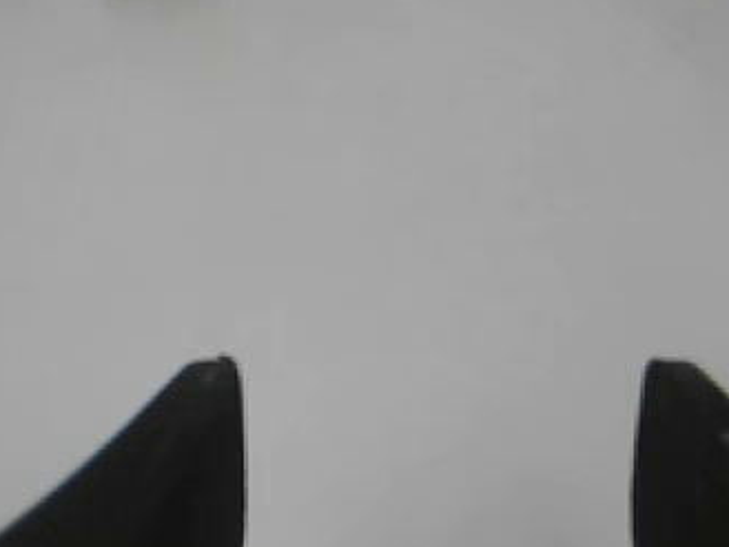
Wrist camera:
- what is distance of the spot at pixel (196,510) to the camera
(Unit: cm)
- Approx. 10.3 centimeters
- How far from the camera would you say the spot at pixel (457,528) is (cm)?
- Approx. 34.8 centimeters
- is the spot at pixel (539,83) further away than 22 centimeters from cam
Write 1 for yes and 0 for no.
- 1
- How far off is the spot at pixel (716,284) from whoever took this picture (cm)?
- Approx. 38.1 centimeters
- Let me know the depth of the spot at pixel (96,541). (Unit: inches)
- Approx. 3.4 inches
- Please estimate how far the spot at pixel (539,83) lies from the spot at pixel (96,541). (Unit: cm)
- Approx. 36.4 centimeters
